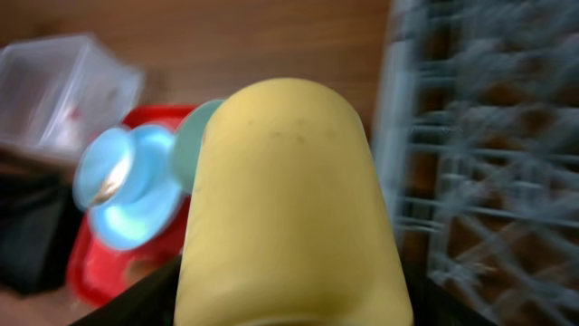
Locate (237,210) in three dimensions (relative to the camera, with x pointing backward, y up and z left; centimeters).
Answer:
(-7.2, -1.2, 1.2)

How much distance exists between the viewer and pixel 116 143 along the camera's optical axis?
0.456 metres

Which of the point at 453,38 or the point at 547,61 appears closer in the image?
the point at 547,61

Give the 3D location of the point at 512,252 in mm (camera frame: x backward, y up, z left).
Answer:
(-237, -73, -185)

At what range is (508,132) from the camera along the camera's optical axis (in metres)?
0.253

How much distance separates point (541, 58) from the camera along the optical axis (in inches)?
10.25

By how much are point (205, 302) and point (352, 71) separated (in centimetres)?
33.7

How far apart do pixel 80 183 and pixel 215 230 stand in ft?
1.532

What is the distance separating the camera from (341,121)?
94 mm

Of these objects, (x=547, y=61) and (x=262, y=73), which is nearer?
(x=547, y=61)

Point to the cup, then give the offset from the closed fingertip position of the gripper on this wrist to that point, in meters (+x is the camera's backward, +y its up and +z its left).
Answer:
(289,199), offset (0.023, 0.026, -0.001)

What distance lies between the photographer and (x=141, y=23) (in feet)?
1.924

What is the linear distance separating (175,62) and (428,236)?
46.3cm

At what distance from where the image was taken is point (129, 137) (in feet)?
1.443

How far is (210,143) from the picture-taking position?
9.1cm

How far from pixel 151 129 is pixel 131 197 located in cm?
10.7

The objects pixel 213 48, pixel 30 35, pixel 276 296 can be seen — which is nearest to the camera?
pixel 276 296

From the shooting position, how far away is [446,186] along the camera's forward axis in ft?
0.857
